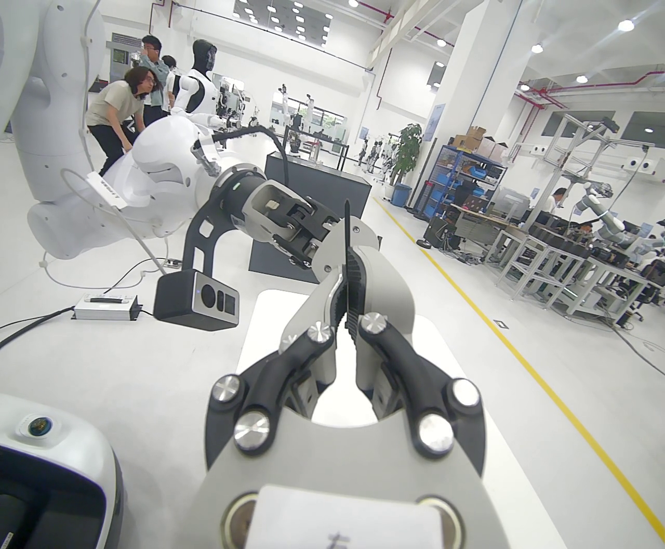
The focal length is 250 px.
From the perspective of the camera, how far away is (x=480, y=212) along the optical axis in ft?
13.16

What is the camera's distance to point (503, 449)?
51.0 cm

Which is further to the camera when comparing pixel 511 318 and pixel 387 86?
pixel 387 86

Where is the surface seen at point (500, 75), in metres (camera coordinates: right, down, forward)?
(2.485, -2.960, 3.840)

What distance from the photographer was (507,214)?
13.108 ft

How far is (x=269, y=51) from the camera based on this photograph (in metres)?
5.31

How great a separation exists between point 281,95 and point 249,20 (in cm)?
168.5

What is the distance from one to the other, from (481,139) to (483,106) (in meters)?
0.53

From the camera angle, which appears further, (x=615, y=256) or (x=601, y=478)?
(x=615, y=256)

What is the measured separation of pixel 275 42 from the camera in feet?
17.28

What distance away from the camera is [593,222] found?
299.3 cm

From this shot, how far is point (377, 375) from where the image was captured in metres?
0.09

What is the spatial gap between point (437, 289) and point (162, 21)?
7280 millimetres

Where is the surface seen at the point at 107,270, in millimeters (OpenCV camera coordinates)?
(-1553, 60, 1503)

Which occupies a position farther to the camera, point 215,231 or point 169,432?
point 169,432

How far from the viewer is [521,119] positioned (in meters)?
5.58

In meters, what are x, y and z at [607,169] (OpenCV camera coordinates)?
(3.960, -1.386, 3.566)

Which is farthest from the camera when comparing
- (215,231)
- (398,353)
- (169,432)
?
(169,432)

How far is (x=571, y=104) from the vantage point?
5.05m

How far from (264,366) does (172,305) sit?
12.5 centimetres

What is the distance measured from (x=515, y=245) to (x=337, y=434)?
14.559 feet

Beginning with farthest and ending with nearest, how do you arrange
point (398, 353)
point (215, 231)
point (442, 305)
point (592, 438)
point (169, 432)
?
1. point (442, 305)
2. point (592, 438)
3. point (169, 432)
4. point (215, 231)
5. point (398, 353)

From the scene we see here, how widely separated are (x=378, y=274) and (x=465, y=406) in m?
0.06
